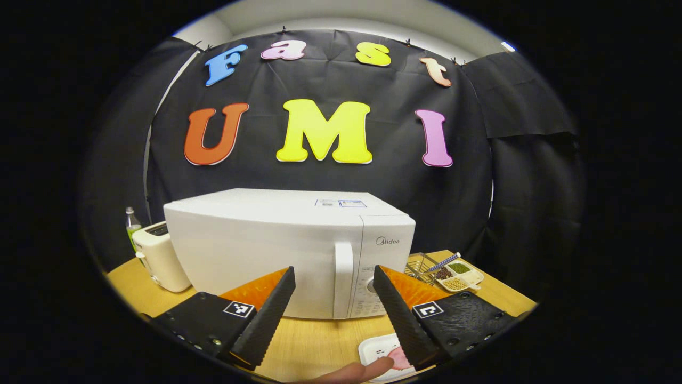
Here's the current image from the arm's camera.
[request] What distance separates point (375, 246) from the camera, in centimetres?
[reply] 21.4 centimetres
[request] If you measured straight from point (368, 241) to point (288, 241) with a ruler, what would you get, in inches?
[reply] 4.0 inches
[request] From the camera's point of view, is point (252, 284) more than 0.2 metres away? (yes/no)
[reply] No
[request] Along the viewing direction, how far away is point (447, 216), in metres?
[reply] 0.695 metres
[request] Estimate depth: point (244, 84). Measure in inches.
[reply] 20.8 inches
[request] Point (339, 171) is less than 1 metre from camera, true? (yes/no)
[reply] Yes
